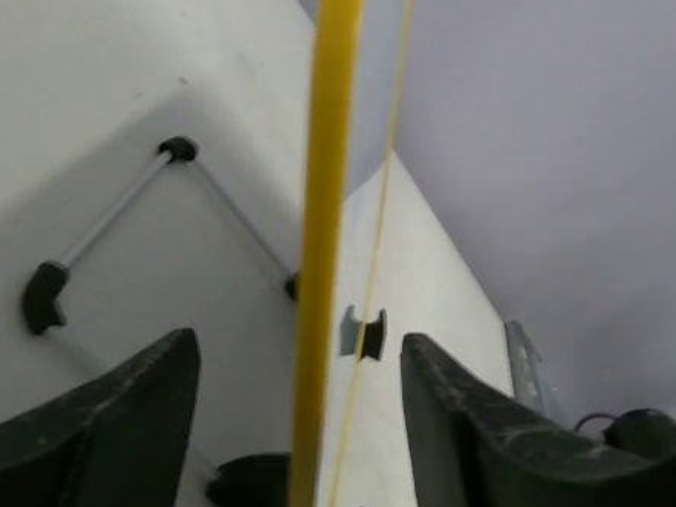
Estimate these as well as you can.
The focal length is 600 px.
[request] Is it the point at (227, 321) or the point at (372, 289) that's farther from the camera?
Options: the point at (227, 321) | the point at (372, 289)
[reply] the point at (372, 289)
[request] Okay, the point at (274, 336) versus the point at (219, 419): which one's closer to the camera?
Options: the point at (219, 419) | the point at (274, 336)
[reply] the point at (219, 419)
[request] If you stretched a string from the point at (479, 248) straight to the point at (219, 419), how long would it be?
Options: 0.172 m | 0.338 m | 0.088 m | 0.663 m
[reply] 0.663 m
